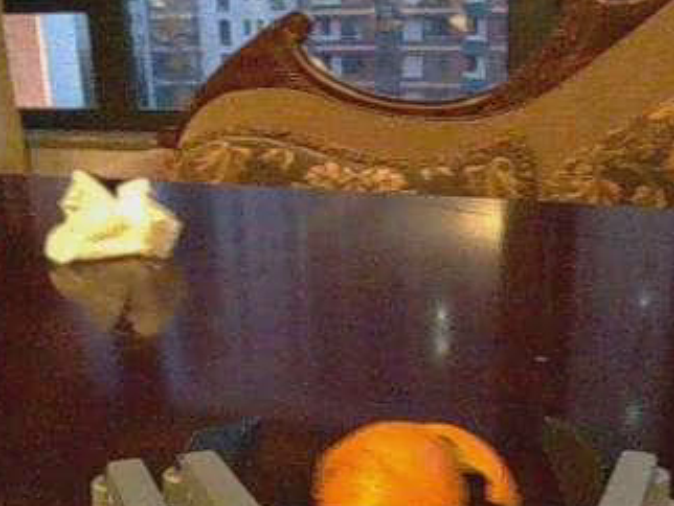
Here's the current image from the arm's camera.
**The spot at pixel 250,59 is how far from the camera?**
About 174 cm from the camera.

**How much extra distance from the camera does the spot at pixel 231,109 have compared with the spot at pixel 614,44?**
The spot at pixel 231,109 sits 24 cm further back.

**Tell me if the spot at pixel 55,149 is nearer to the camera than 400 cm. (Y/N)**
Y

**How much distance separates the camera from the spot at pixel 662,49?**
Close to 145 cm.

